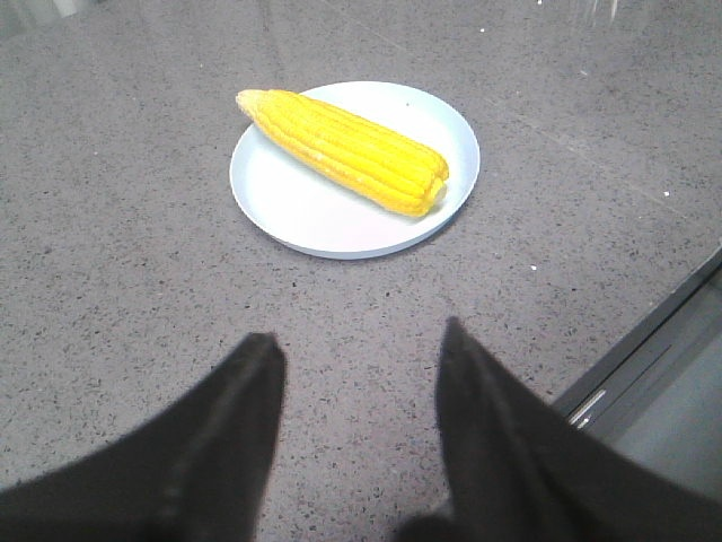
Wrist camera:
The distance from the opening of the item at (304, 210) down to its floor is 1.5 centimeters.
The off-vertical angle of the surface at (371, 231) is 89°.
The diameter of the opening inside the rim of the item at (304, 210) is 17.6 centimeters.
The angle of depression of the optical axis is 53°.
